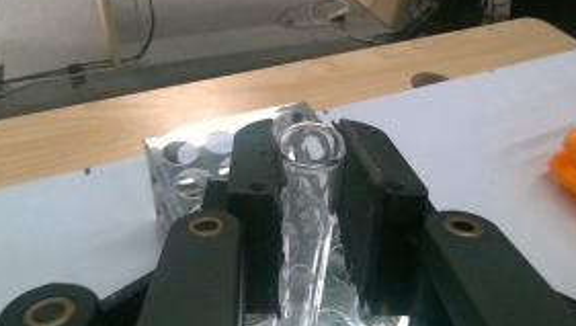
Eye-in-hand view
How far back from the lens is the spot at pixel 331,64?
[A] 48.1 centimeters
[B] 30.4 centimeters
[A] 48.1 centimeters
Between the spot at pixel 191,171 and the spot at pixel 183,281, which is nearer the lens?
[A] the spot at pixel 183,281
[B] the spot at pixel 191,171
[A] the spot at pixel 183,281
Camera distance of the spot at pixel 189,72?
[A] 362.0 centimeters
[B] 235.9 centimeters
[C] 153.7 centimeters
[C] 153.7 centimeters
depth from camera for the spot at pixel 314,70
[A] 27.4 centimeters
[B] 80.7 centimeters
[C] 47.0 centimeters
[C] 47.0 centimeters
